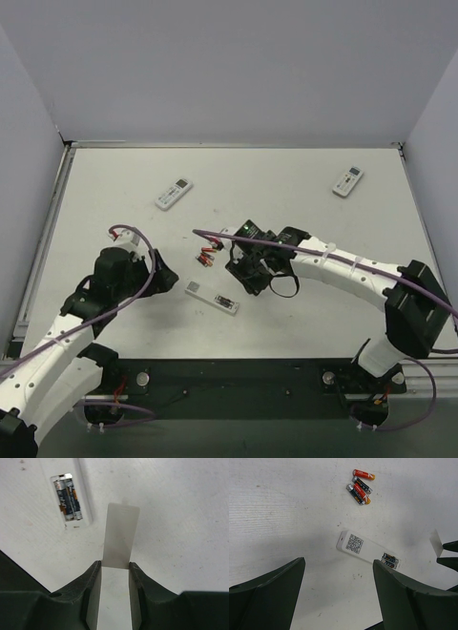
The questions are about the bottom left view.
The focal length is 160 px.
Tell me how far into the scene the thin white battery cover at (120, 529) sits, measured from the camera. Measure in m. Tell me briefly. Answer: Estimated at 0.125 metres.
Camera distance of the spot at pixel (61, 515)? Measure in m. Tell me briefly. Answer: It's about 0.189 metres away.
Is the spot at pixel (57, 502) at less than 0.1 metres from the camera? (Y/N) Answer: N
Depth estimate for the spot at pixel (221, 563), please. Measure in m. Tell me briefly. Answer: Maybe 0.229 metres.
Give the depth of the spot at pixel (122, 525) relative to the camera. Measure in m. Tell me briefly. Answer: About 0.123 metres.
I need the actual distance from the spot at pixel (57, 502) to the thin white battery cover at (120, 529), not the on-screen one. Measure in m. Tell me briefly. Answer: roughly 0.096 metres
